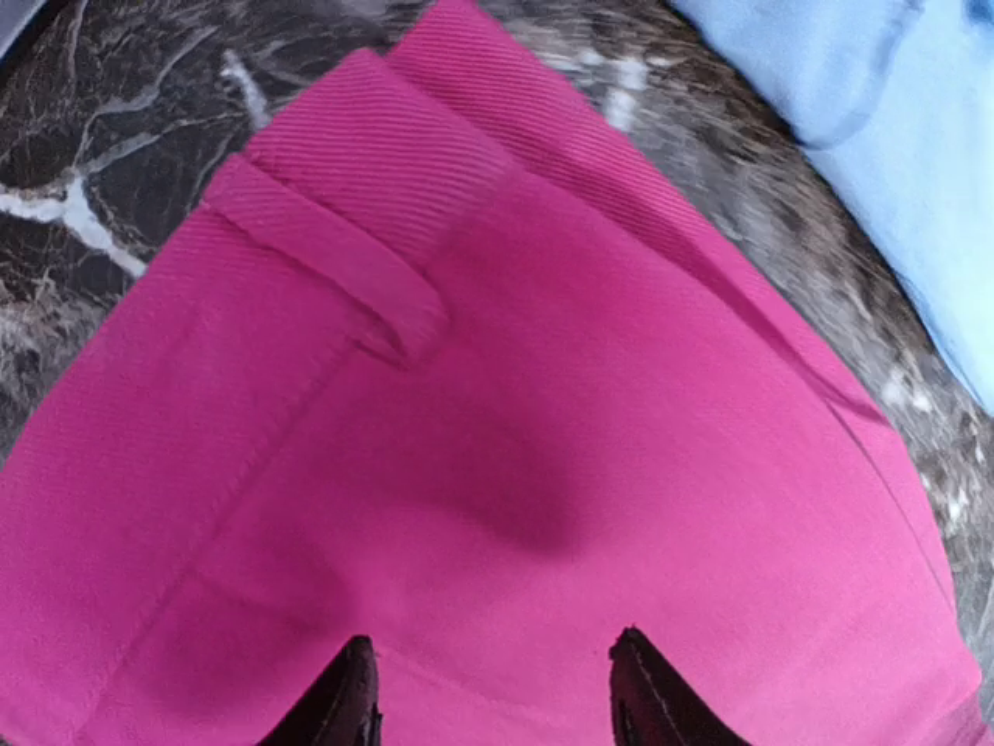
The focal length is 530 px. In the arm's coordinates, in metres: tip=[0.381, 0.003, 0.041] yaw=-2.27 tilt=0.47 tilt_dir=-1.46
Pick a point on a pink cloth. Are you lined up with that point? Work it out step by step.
Pink cloth: pixel (446, 395)
Spot straight below the gripper: (475, 623)
Error right in the picture: about -0.004 m
Error up in the picture: about 0.050 m
Picture right, in the arm's axes = (cos(yaw), sin(yaw)) = (cos(-2.27), sin(-2.27)) = (-0.644, -0.765)
Picture up, in the arm's axes = (-sin(yaw), cos(yaw)) = (0.765, -0.644)
Move = error right * picture right + error up * picture up = -0.004 * (-0.644, -0.765) + 0.050 * (0.765, -0.644) = (0.041, -0.029) m
Target = tip + move = (0.381, 0.003) + (0.041, -0.029) = (0.422, -0.026) m
Length of the move = sqrt(0.041^2 + (-0.029)^2) = 0.050 m
Lined up (within 0.02 m)? 0.050 >= 0.02, so no
